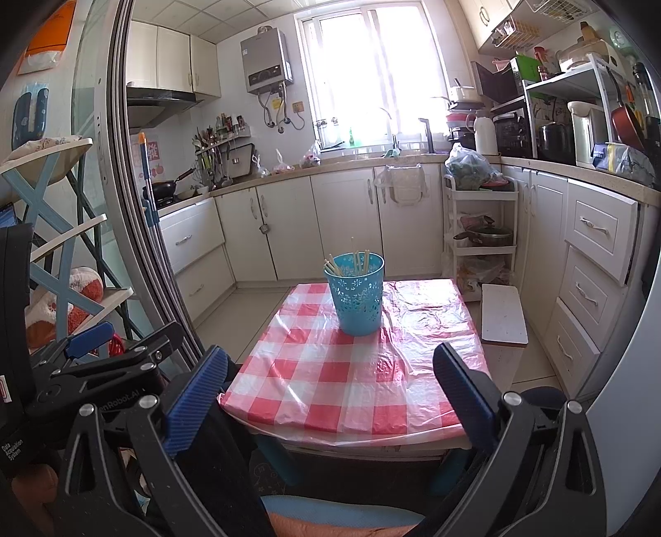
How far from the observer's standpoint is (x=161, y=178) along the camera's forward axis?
5.464 ft

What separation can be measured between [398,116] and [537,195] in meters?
1.277

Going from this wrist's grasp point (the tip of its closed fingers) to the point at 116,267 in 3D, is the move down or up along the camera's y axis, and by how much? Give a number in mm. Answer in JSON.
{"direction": "up", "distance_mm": 61}

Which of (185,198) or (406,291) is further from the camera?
(185,198)

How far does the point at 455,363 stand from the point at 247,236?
1.727m

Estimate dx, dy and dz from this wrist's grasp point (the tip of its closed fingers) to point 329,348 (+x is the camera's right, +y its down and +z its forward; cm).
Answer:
(-0.4, 12.3, 42.3)

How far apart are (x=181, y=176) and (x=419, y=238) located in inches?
64.44

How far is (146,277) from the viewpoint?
1.693ft

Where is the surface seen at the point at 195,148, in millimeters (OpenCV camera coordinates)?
(-1200, -1142, 1820)

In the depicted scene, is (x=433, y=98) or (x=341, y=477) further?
(x=433, y=98)

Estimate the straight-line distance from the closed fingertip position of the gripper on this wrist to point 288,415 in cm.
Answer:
33.8

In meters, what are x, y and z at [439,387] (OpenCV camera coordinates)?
(0.191, 0.195, 0.386)

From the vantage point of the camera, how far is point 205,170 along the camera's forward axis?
1.897 m

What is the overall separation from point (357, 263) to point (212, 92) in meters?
2.137

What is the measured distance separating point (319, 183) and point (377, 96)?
966 mm

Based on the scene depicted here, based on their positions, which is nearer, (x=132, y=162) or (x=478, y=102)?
(x=132, y=162)

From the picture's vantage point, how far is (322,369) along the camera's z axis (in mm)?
492

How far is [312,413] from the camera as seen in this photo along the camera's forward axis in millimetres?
389

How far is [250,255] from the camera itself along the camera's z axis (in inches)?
68.46

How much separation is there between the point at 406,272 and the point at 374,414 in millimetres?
1257

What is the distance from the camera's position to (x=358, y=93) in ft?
5.252

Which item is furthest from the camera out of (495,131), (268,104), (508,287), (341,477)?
(268,104)

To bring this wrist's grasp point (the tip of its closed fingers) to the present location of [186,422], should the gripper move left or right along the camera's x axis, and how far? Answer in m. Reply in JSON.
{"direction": "left", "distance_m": 0.054}

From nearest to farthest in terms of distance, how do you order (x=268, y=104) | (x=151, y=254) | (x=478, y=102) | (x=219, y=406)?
(x=219, y=406) → (x=151, y=254) → (x=478, y=102) → (x=268, y=104)

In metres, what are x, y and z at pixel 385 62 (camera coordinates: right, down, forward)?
(0.431, -1.672, 1.426)

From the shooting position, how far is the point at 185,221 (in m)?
1.322

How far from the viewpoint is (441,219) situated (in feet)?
4.355
